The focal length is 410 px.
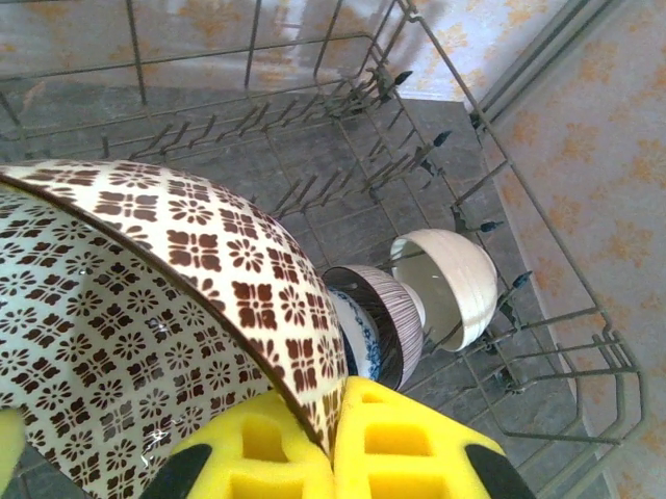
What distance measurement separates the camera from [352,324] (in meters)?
0.30

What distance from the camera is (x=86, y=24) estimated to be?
39.1 centimetres

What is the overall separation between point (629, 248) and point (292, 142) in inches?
16.39

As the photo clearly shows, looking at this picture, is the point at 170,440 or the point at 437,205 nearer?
the point at 170,440

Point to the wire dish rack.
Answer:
(416, 146)

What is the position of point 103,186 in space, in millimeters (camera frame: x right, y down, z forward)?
(-39, -10, 67)

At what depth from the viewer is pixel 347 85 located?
52.4 cm

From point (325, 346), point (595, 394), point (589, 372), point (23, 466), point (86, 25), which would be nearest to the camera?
point (325, 346)

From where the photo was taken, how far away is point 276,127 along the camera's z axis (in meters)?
0.50

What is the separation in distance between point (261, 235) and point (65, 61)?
47.8cm

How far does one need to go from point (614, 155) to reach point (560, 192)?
0.09 metres

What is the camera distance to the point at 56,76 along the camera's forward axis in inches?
17.20

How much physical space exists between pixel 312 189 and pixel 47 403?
14.88 inches

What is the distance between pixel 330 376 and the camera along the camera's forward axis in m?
0.07

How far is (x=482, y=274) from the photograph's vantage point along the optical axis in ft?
1.10

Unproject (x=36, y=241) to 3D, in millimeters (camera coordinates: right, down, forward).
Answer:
(-85, -1, 114)

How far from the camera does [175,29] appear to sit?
415mm

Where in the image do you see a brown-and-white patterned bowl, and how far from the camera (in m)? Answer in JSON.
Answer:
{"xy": [188, 313], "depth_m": 0.140}

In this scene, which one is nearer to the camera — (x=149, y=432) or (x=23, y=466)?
(x=149, y=432)
